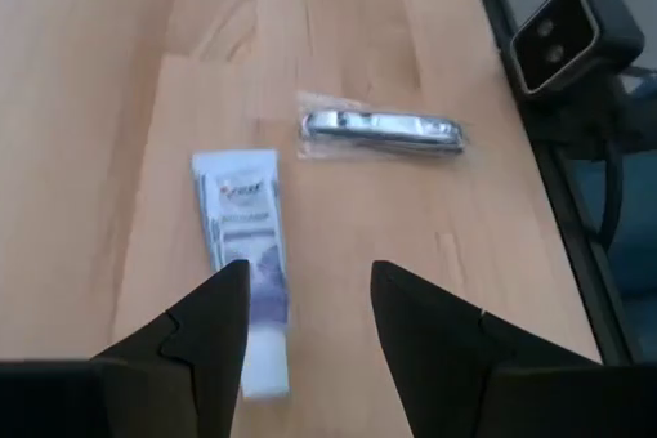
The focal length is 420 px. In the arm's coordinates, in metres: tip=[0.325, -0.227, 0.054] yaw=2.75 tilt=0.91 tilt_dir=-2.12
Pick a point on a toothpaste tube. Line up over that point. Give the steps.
Toothpaste tube: pixel (236, 174)
Going straight down, the gripper lands at: (283, 322)
Gap right in the picture ≈ -0.018 m
Gap up in the picture ≈ 0.065 m
Picture right, in the arm's axes = (cos(yaw), sin(yaw)) = (cos(2.75), sin(2.75)) = (-0.924, 0.382)
Picture up, in the arm's axes = (-sin(yaw), cos(yaw)) = (-0.382, -0.924)
Move = gap right * picture right + gap up * picture up = -0.018 * (-0.924, 0.382) + 0.065 * (-0.382, -0.924) = (-0.008, -0.067) m
Target = tip + move = (0.325, -0.227) + (-0.008, -0.067) = (0.317, -0.294) m
Distance to move = sqrt((-0.008)^2 + (-0.067)^2) = 0.067 m
Lined up before moving (within 0.02 m)? 0.067 >= 0.02, so no
